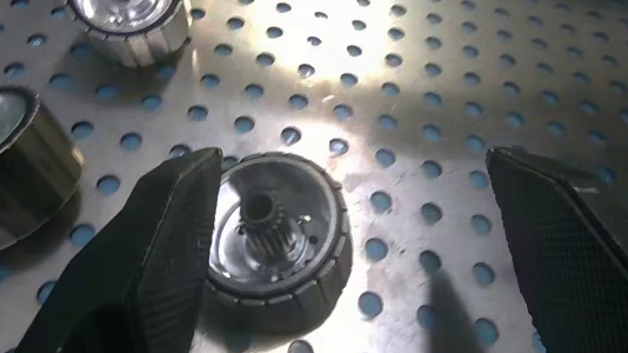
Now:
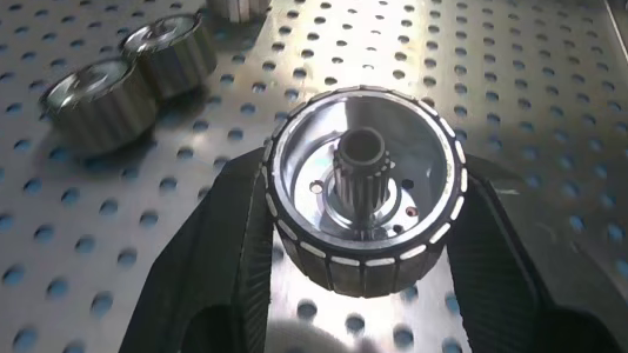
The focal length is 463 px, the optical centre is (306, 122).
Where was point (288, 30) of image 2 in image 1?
[216, 78]
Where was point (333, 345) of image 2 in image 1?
out of view
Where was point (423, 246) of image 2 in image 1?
on the gripper
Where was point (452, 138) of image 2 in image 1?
moved
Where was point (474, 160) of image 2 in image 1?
on the gripper
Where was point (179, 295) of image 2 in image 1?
on the gripper
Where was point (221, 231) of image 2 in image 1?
on the gripper
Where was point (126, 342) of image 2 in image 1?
on the gripper
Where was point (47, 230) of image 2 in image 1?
out of view
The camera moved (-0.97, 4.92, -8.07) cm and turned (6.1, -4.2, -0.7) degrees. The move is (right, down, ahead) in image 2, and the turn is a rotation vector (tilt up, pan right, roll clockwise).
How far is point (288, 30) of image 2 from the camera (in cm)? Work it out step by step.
Same point in image 1: (216, 78)
Lens distortion: small
With the camera's turn undone = (216, 78) rotated by (-6.1, 4.2, 0.7) degrees = (251, 127)
Shift in y = 127 - 30 = 97 px
Pixels from centre = 127 - 122 = 5 px
Depth = (focal length * move down - pixels from centre * move ahead) / shift = (463 * 4.92 - 5 * (-8.07)) / 97 = (2277.96 - (-40.35)) / 97 = 2318.31 / 97 = 23.9 cm
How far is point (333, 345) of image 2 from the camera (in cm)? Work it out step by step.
Same point in image 1: out of view, so can't triangulate
Estimated depth ~ 13.9 cm
